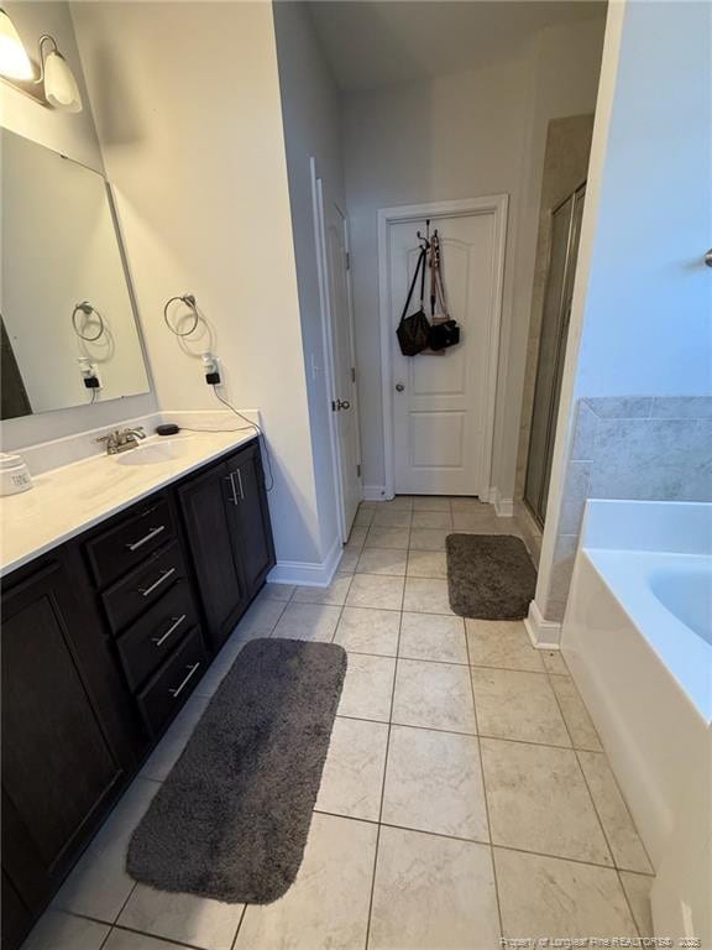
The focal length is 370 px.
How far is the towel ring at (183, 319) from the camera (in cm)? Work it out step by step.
Endpoints: (181, 294), (181, 339)
Real span ≈ 20.7 cm
Span in the image = 339 - 294 = 45 px
Distance from the camera = focal length · real span / span in the image = 370 · 20.7 / 45 = 170.2 cm
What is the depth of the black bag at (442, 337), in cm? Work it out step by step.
Endpoints: (444, 319), (444, 351)
Real span ≈ 22.8 cm
Span in the image = 351 - 319 = 32 px
Distance from the camera = focal length · real span / span in the image = 370 · 22.8 / 32 = 263.6 cm
